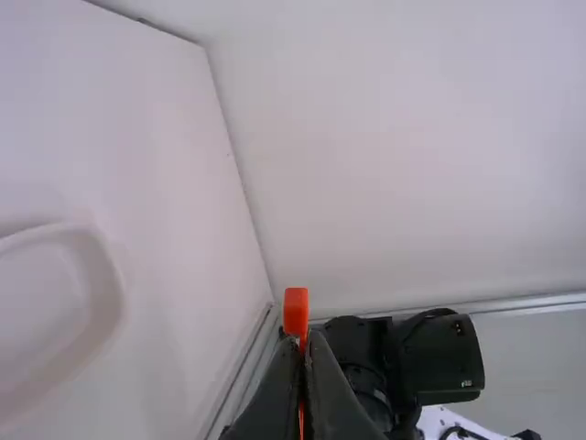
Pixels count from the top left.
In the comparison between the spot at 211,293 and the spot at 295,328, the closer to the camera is the spot at 295,328.
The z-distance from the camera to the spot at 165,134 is 64.1 cm.
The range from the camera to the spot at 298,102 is 88.1 cm.
